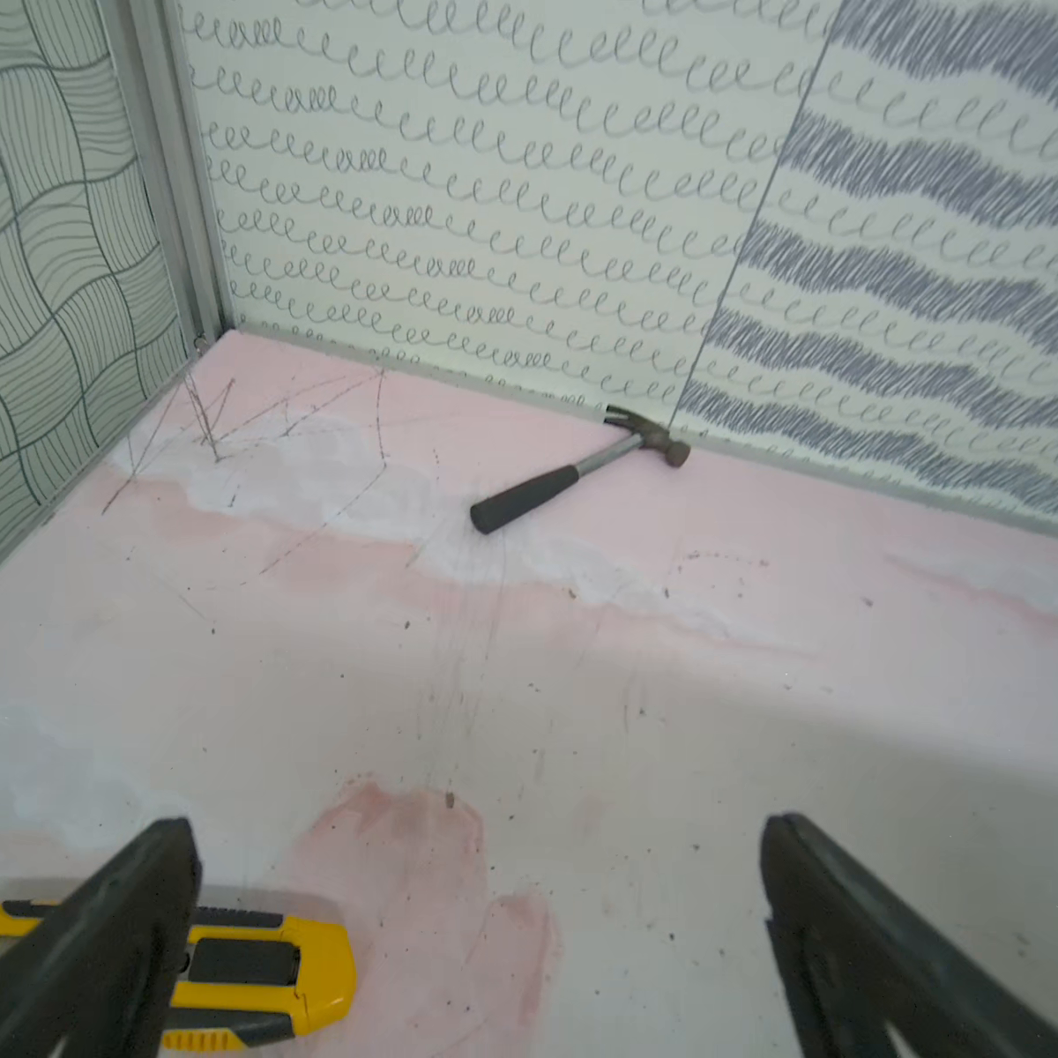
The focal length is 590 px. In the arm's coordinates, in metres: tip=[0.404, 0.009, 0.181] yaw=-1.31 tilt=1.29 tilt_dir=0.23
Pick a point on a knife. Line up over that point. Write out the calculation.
Knife: at (319, 960)
Spot straight below the gripper: (433, 1036)
Offset right in the picture ≈ -0.040 m
Offset up in the picture ≈ 0.017 m
Picture right, in the arm's axes = (cos(yaw), sin(yaw)) = (cos(-1.31), sin(-1.31)) = (0.258, -0.966)
Picture up, in the arm's axes = (-sin(yaw), cos(yaw)) = (0.966, 0.258)
Move = offset right · picture right + offset up · picture up = -0.040 · (0.258, -0.966) + 0.017 · (0.966, 0.258) = (0.006, 0.043) m
Goal = tip + move = (0.404, 0.009) + (0.006, 0.043) = (0.410, 0.052) m
Length of the move = √(0.006² + 0.043²) = 0.043 m
Already lined up (within 0.02 m)? 0.043 ≥ 0.02, so no
